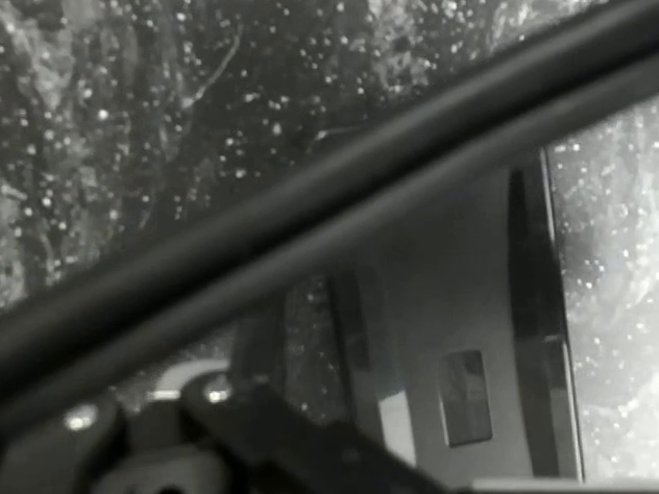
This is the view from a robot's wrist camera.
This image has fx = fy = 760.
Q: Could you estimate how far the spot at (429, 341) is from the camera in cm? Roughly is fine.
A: 18 cm
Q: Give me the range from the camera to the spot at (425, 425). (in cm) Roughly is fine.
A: 19 cm
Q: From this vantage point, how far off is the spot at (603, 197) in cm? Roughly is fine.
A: 18 cm
